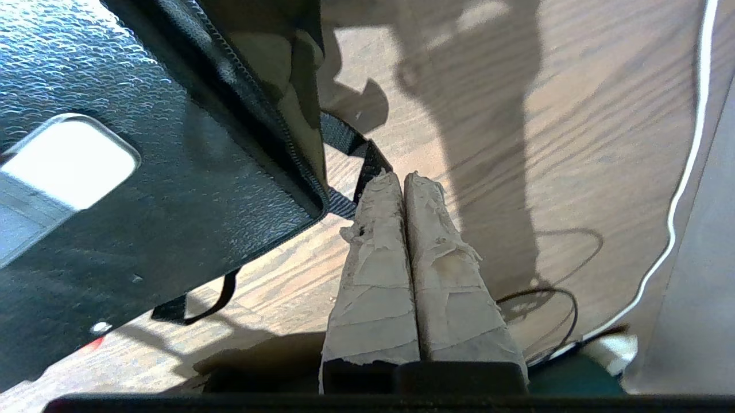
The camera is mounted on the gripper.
- How far back from the lens is point (581, 101), in inches?
= 14.4
- How do point (602, 104) and point (376, 104) compare, which is closer to the camera?
= point (376, 104)
- Could you estimate how far point (577, 53) is from the camera, in inches?
= 12.9
- distance point (577, 53) and point (527, 108)
Answer in inches.
= 2.4
- In three-dimensional space, how far apart are point (376, 104) and point (710, 144), in inches?
= 17.4
